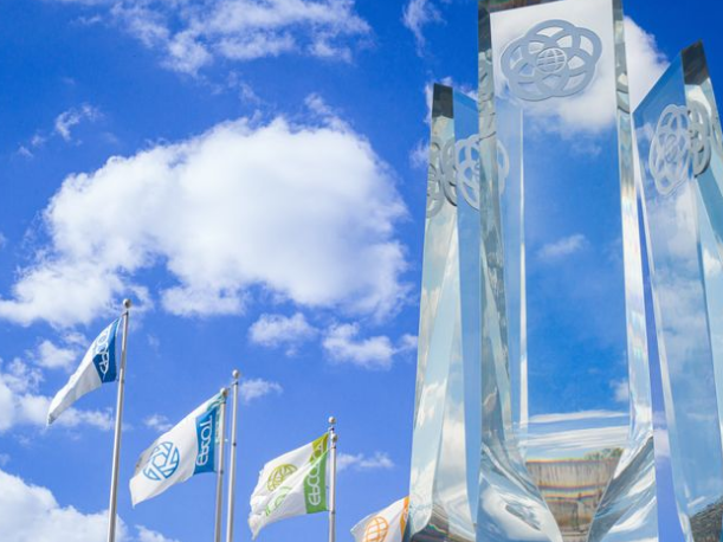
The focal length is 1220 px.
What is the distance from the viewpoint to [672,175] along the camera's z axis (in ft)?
34.7

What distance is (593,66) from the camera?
10257 mm

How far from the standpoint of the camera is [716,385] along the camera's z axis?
32.8ft

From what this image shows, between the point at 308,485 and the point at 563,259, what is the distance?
514 centimetres

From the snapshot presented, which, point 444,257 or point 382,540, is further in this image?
point 382,540

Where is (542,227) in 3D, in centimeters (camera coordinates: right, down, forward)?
(148, -35, 1002)

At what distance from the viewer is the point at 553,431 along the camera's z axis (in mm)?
9649

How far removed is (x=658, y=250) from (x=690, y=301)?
2.08 ft

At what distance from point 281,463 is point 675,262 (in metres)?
5.47

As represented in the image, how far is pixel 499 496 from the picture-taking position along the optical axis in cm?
959

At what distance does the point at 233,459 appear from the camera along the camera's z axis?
46.5 ft

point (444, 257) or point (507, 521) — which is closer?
point (507, 521)

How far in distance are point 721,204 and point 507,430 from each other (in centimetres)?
258

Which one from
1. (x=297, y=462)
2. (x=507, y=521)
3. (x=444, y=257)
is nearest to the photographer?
(x=507, y=521)

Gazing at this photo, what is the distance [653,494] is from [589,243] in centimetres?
205

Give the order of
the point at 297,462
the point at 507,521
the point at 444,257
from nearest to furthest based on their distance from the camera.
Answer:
1. the point at 507,521
2. the point at 444,257
3. the point at 297,462

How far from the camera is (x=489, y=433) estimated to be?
981 centimetres

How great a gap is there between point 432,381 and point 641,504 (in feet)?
7.52

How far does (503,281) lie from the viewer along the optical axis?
9.97m

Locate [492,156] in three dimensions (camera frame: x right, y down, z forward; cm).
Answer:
(109, -95, 1017)

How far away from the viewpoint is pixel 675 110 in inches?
412

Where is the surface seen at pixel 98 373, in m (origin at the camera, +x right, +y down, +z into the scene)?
(-2.64, 1.03, 12.24)

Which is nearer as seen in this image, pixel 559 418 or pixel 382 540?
pixel 559 418
